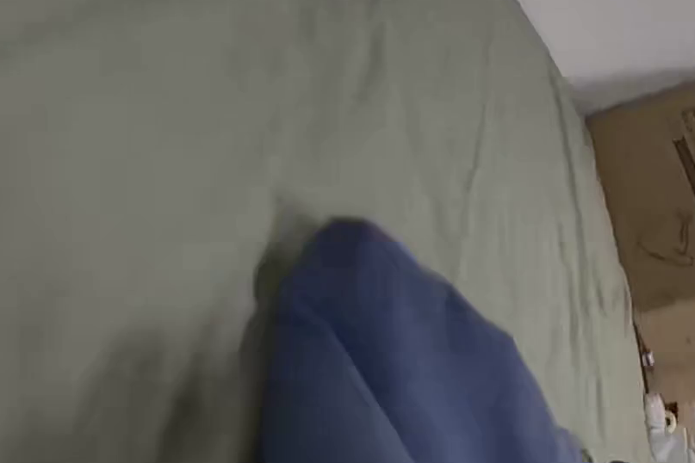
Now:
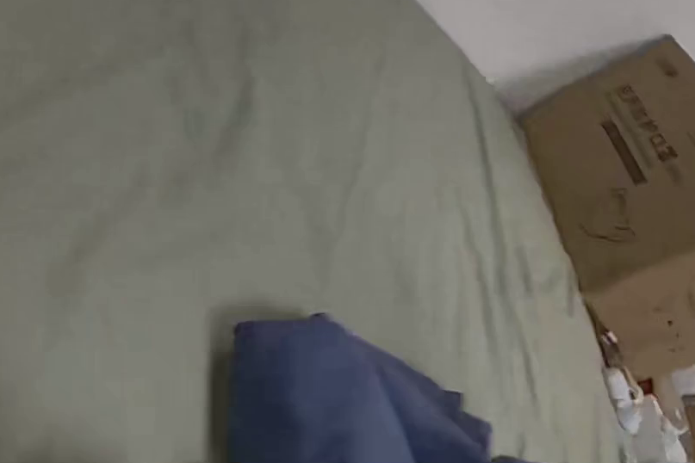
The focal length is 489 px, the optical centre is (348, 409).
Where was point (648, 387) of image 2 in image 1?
[675, 413]
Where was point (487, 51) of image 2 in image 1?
[569, 50]
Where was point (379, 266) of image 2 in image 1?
[496, 271]
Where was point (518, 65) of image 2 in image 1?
[598, 68]
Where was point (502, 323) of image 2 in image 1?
[582, 343]
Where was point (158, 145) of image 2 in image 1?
[293, 84]
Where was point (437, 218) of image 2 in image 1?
[538, 221]
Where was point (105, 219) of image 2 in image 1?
[231, 167]
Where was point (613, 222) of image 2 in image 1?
[673, 245]
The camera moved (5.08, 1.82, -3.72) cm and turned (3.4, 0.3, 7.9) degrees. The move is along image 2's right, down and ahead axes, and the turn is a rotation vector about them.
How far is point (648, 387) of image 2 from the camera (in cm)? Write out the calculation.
Match in image 1: (675, 413)
Lens distortion: too large to triangulate
Depth ~ 121.2 cm
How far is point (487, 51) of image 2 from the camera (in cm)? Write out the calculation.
Match in image 1: (569, 50)
Lens distortion: too large to triangulate
Depth ~ 92.6 cm
